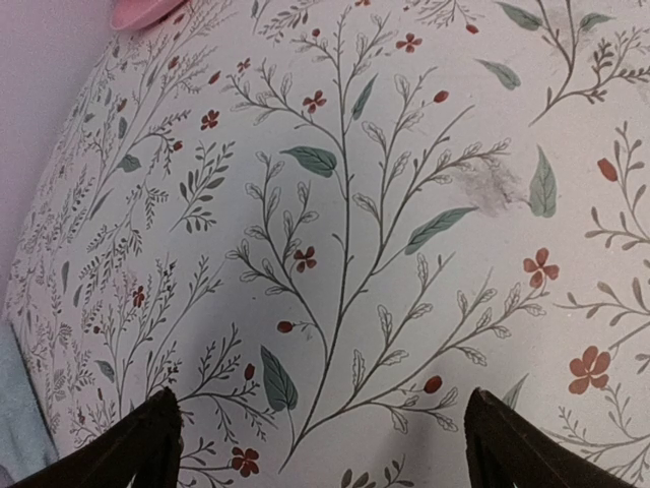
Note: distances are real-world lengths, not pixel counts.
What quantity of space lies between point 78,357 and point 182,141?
20.0 centimetres

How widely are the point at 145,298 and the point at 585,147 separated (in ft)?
0.845

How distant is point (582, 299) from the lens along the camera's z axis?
107 millimetres

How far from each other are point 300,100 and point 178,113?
109mm

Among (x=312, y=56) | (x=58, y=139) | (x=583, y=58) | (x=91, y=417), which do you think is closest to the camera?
(x=583, y=58)

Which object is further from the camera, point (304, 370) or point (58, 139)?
point (58, 139)

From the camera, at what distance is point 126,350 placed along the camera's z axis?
0.204 m

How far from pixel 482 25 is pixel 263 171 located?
14.6 cm

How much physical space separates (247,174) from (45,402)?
1.076ft

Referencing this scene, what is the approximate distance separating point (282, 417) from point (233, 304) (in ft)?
0.205

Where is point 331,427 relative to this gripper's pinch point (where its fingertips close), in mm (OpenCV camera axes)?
(4, 31, 43)

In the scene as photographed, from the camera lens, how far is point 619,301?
9.9 centimetres

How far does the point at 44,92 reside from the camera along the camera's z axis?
340 millimetres

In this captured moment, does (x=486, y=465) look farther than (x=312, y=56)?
No

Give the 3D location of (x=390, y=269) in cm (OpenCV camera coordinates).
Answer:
(2.9, 1.3, 14.3)

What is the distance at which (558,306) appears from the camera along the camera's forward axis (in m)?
0.110

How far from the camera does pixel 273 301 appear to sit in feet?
0.537

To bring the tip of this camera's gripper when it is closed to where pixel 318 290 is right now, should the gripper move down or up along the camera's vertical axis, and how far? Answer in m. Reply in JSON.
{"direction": "up", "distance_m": 0.029}

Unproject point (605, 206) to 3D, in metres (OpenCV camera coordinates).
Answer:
(0.116, -0.013, 0.108)

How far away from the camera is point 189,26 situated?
0.885 ft

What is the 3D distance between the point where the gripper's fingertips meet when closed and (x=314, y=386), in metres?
0.053

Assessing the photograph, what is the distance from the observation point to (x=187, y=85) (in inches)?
9.46

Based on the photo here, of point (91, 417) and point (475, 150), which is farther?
point (91, 417)

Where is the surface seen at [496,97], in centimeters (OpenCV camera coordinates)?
(8.1, -6.6, 13.8)

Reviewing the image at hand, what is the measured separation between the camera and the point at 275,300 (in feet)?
0.535

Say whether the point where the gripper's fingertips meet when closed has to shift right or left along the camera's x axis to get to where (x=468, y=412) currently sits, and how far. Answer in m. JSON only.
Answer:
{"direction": "right", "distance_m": 0.045}

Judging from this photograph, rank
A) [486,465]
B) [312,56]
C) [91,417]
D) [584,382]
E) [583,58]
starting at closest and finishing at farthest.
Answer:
1. [486,465]
2. [584,382]
3. [583,58]
4. [312,56]
5. [91,417]
